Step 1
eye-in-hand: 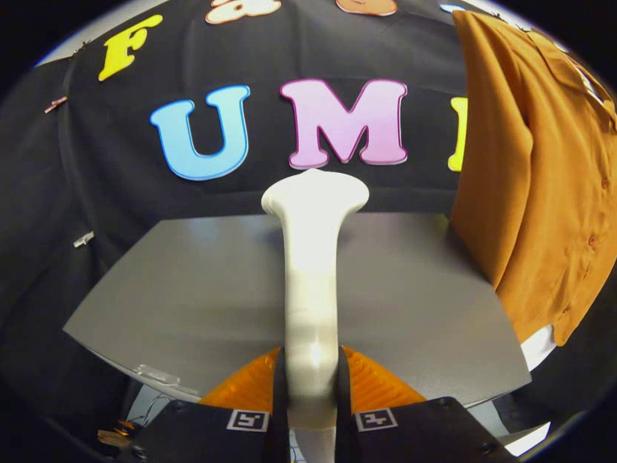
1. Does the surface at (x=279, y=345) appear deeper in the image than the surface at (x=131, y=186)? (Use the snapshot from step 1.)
No.
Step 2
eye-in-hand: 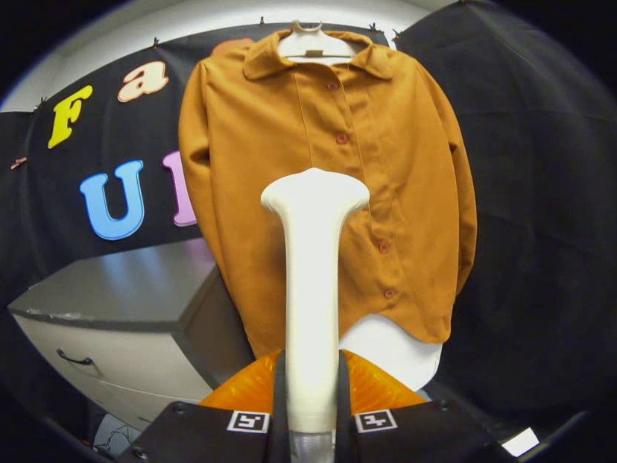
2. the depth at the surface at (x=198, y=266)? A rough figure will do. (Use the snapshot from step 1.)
The surface at (x=198, y=266) sits about 0.28 m away.
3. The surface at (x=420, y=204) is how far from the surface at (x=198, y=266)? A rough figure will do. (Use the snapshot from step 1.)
Best guess: 0.69 m.
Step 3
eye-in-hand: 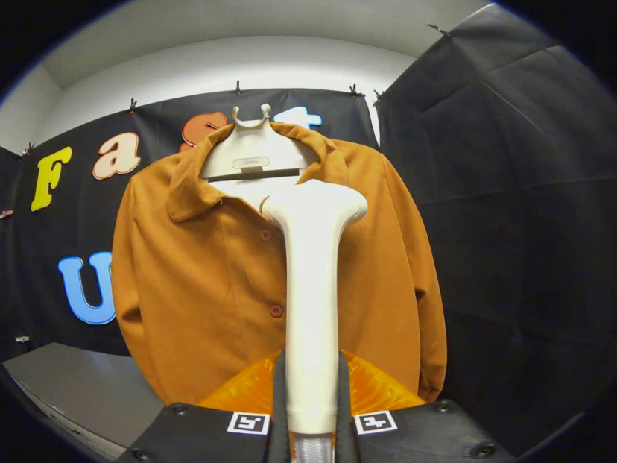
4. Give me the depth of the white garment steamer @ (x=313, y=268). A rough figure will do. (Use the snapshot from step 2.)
Roughly 0.14 m from the viewpoint.
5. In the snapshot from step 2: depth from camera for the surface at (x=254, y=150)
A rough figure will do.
Somewhere near 0.31 m.
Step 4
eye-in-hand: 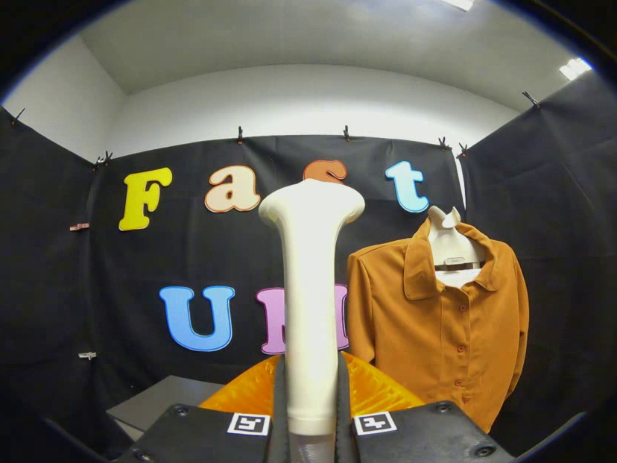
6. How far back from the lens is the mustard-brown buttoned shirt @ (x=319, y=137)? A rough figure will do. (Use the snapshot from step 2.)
Maybe 0.32 m.
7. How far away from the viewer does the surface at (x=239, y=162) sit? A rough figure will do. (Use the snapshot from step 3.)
Looks like 0.31 m.
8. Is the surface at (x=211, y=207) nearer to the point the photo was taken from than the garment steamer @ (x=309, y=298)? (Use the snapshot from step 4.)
No.
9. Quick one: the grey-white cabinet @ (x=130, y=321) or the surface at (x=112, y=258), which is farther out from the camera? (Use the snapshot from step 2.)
It's the surface at (x=112, y=258).
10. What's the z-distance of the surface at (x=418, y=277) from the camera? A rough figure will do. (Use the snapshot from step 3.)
0.29 m from the camera.
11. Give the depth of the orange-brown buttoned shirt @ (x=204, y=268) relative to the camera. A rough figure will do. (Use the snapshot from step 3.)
That's 0.26 m.
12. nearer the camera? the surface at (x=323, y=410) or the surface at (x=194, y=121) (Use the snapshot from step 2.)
The surface at (x=323, y=410) is nearer.
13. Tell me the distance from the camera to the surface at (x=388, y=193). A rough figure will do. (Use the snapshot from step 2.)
I'd estimate 0.34 m.
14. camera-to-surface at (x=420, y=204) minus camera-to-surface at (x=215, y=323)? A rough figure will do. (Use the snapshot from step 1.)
It's 0.53 m farther away.
